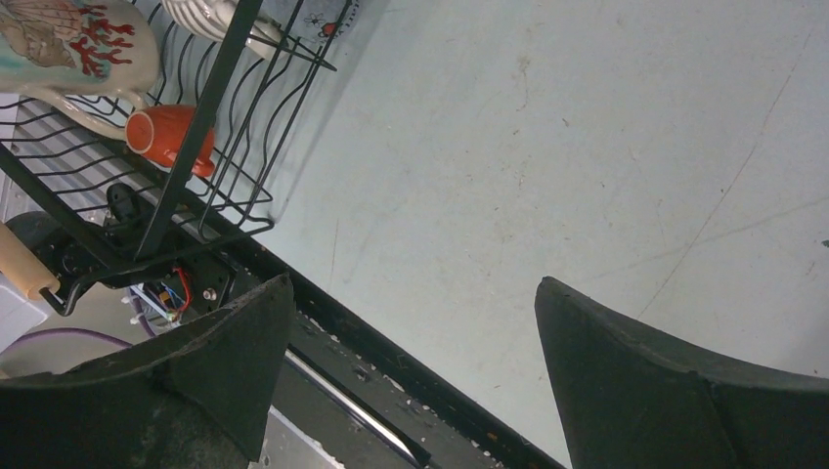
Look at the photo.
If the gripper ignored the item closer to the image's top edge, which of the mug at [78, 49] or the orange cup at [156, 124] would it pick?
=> the orange cup
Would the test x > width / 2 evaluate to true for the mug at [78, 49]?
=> no
